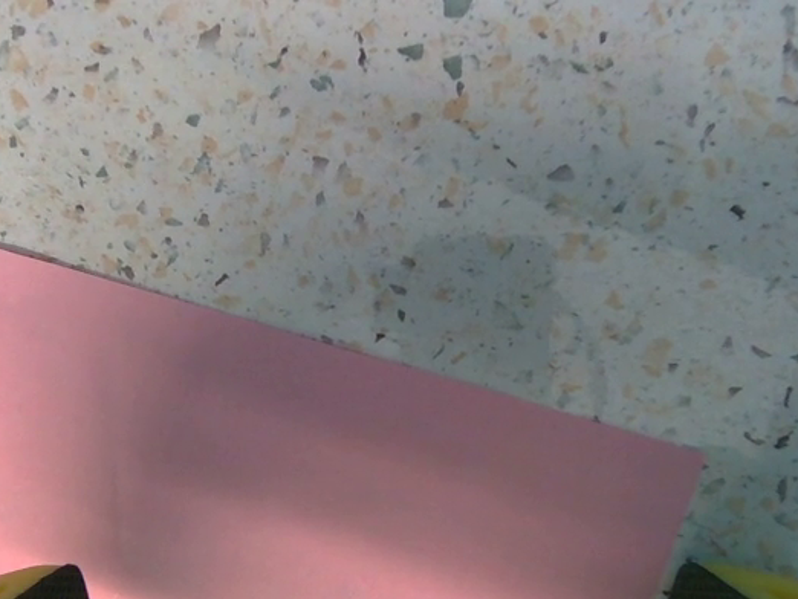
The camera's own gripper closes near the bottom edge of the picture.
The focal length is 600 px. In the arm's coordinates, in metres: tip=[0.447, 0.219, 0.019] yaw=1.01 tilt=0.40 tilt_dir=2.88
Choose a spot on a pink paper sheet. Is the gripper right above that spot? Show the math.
Pink paper sheet: at (323, 538)
Where the gripper would land: (381, 576)
Error right in the picture ≈ -0.010 m
Error up in the picture ≈ 0.006 m
Picture right, in the arm's axes = (cos(yaw), sin(yaw)) = (cos(1.01), sin(1.01)) = (0.532, 0.847)
Picture up, in the arm's axes = (-sin(yaw), cos(yaw)) = (-0.847, 0.532)
Move = error right × picture right + error up × picture up = -0.010 × (0.532, 0.847) + 0.006 × (-0.847, 0.532) = (-0.010, -0.005) m
New position = tip + move = (0.447, 0.219) + (-0.010, -0.005) = (0.437, 0.214) m
Distance to move = √((-0.010)² + (-0.005)²) = 0.011 m
Lined up (within 0.02 m)? 0.011 < 0.02, so yes
